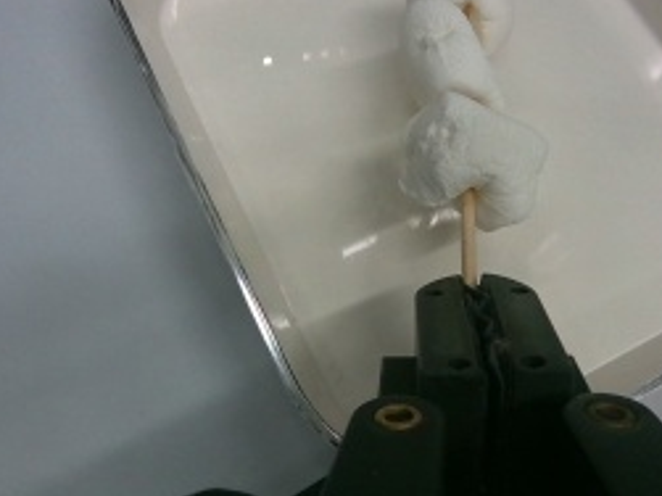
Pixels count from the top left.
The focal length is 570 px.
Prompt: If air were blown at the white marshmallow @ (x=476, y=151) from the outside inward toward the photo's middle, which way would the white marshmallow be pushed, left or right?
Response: Left.

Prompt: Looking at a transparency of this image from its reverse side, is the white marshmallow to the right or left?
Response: Left.

